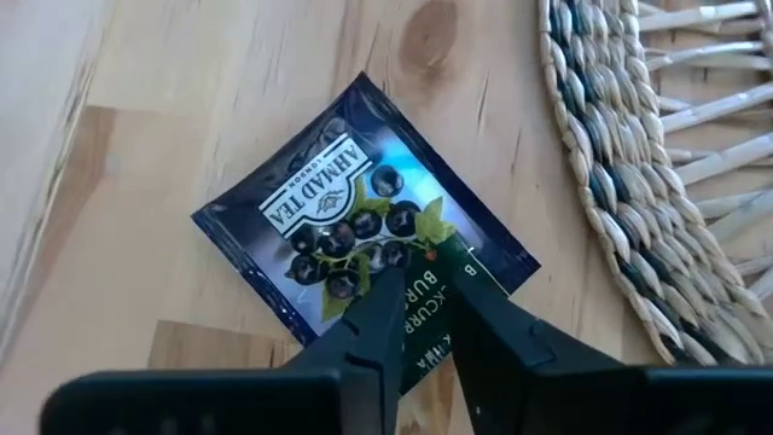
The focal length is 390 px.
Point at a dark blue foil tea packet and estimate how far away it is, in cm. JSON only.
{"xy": [355, 206], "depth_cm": 9.9}
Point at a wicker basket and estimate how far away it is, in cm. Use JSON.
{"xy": [702, 313], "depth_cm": 9.3}
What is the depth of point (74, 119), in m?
0.103
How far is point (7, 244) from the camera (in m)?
0.099
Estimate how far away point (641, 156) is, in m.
0.099
